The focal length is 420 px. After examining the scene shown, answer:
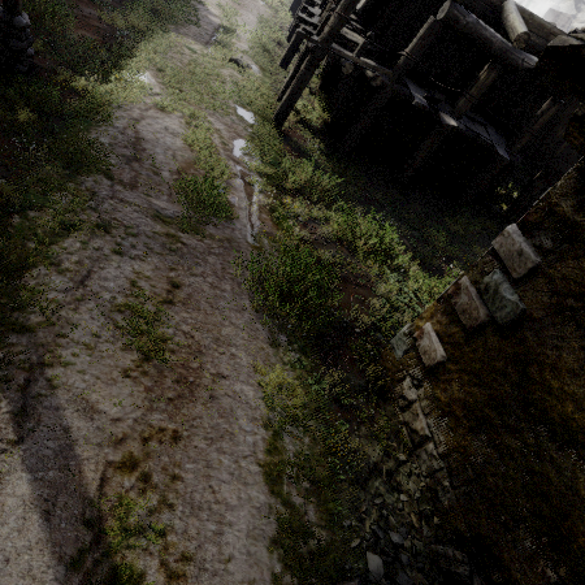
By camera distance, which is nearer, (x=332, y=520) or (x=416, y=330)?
(x=332, y=520)

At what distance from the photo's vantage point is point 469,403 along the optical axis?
17.8 feet

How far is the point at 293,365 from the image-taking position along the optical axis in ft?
20.5

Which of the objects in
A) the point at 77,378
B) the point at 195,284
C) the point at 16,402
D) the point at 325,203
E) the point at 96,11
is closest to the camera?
the point at 16,402

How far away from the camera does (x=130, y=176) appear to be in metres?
7.75

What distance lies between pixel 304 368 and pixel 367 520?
2144 mm

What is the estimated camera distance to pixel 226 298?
6.51 metres

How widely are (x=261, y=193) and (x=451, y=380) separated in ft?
19.6

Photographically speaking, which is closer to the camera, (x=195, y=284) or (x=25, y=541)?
(x=25, y=541)

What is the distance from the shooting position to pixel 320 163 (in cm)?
1344

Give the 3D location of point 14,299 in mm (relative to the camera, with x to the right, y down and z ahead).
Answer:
(-3356, 89, 4753)

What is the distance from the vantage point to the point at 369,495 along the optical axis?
5301mm

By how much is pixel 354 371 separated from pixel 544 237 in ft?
10.7

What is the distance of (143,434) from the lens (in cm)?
434

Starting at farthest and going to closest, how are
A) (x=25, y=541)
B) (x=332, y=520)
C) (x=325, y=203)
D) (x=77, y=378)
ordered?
(x=325, y=203), (x=332, y=520), (x=77, y=378), (x=25, y=541)

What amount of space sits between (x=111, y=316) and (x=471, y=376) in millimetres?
4699

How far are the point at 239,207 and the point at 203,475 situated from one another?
5752mm

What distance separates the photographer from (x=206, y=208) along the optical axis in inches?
312

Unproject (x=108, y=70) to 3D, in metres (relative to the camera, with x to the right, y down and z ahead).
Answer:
(-4.97, -5.95, 10.76)

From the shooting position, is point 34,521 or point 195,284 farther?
point 195,284

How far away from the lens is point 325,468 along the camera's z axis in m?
5.28

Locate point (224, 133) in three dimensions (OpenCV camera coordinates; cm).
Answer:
(-188, -429, 1108)

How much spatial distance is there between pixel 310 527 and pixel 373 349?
3431 mm
